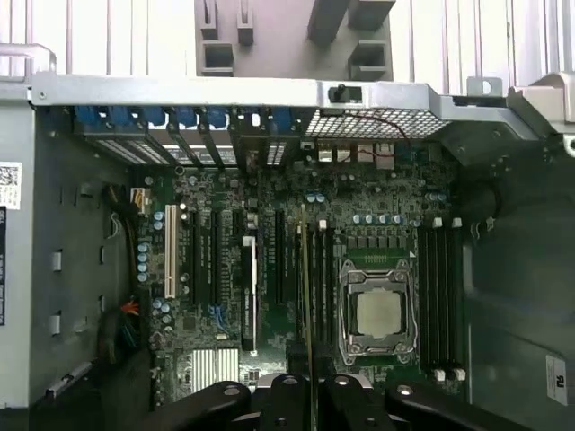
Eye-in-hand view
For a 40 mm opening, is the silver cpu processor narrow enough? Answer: No.
